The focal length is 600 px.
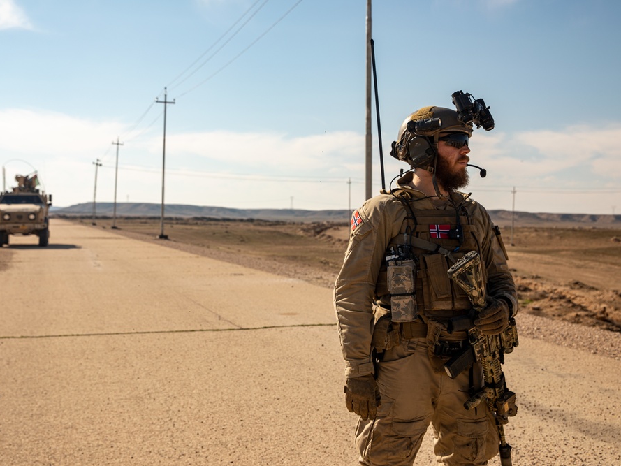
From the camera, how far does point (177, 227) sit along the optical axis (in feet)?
245

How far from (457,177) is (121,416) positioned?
3405mm

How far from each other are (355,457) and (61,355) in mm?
4211

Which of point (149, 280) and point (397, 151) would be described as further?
point (149, 280)

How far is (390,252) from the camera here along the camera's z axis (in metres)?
2.97

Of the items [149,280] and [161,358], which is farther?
[149,280]

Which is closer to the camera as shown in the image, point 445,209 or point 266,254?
point 445,209

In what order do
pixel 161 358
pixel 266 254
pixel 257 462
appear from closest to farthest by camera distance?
pixel 257 462 → pixel 161 358 → pixel 266 254

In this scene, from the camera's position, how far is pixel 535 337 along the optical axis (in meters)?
8.06

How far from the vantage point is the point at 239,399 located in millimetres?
5354

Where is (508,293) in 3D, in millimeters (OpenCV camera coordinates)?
(1027, 315, 3127)

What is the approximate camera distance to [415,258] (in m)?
2.94

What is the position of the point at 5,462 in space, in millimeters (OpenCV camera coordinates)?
(-2038, 1530, 4016)

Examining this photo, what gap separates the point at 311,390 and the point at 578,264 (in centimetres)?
3049

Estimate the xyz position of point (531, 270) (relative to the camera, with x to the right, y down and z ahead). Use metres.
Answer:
(10.55, 1.77, 28.78)

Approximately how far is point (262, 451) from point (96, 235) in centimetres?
3778

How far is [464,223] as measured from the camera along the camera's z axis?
3.07 meters

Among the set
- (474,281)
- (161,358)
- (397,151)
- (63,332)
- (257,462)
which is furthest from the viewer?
(63,332)

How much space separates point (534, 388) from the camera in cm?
571

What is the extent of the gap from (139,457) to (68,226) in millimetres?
61853

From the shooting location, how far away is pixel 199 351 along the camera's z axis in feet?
23.4

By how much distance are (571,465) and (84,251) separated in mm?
22126

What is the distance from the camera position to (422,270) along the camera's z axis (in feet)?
9.50
